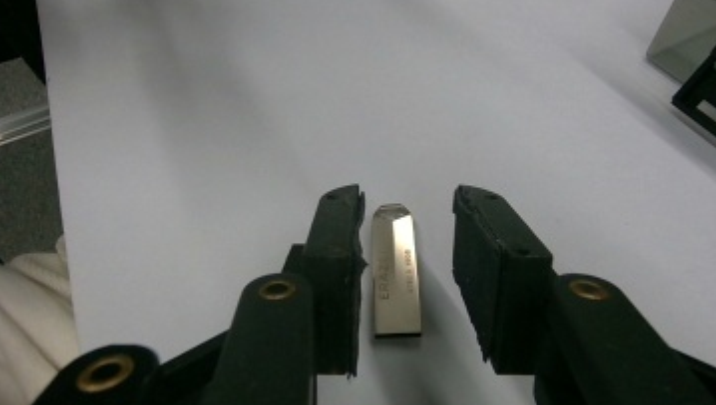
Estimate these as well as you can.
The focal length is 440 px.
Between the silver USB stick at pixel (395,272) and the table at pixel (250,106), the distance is 8.8 cm.
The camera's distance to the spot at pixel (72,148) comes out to 16.0 cm.
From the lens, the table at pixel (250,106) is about 16.4 cm away.
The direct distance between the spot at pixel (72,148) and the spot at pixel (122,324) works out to 7.7 cm.
